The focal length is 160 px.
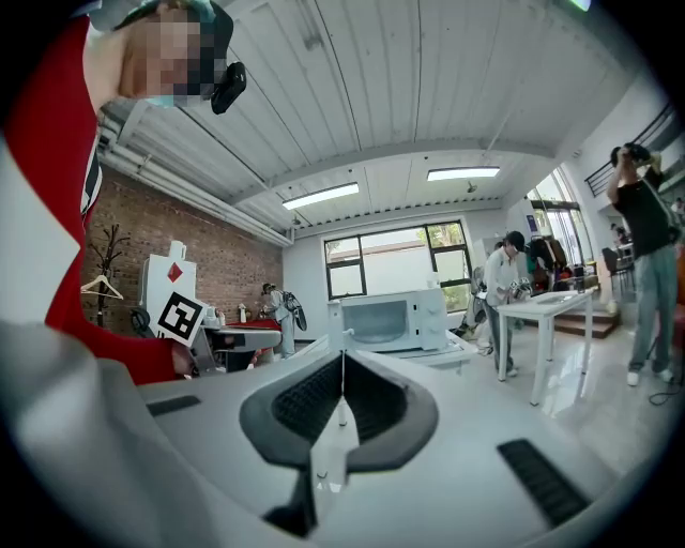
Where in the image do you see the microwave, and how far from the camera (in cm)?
(391, 318), 62.4 cm

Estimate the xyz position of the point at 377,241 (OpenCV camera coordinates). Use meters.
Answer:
(0.792, -0.712, 3.718)

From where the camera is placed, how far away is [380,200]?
2989 mm

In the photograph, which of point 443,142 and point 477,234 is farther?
point 477,234

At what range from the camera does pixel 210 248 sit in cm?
210.0

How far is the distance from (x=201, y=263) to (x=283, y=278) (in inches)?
82.79

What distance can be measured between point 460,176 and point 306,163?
2.14 meters

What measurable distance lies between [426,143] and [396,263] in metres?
2.44

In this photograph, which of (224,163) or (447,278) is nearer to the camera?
(224,163)

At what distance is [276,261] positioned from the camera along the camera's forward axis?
3.76 meters

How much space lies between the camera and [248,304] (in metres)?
2.77

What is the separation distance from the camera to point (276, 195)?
97.42 inches

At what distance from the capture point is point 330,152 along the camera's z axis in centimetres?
178.6

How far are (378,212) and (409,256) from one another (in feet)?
3.96

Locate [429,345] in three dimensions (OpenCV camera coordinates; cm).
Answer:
(33.2, 28.4, 55.0)

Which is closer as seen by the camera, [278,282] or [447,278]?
[447,278]

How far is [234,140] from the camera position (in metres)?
1.33

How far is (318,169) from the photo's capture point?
190.4cm
